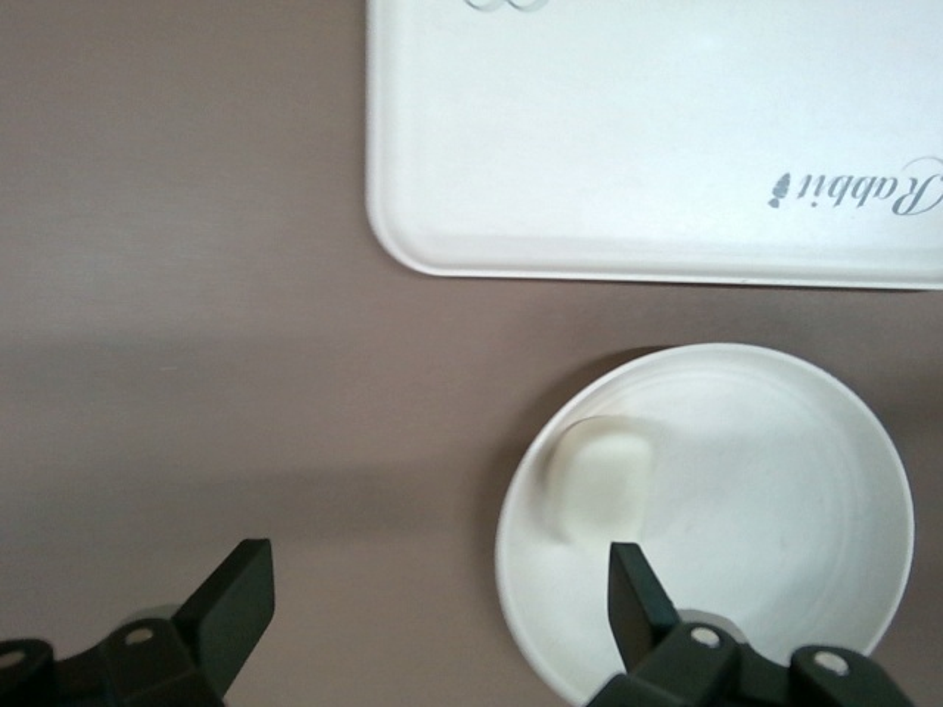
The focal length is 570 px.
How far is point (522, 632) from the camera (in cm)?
28.3
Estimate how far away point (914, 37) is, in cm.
25.9
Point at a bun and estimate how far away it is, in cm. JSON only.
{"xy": [604, 476], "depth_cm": 28.5}
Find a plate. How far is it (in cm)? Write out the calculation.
Position in the image: (765, 488)
Opposite edges: (496, 549), (906, 476)
Apparent size = sqrt((906 - 496)^2 + (549 - 476)^2) = 416 px
True size ≈ 19.8 cm
Distance from the camera = focal length * true size / apparent size = 570 * 19.8 / 416 = 27.1 cm
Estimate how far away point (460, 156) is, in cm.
26.4
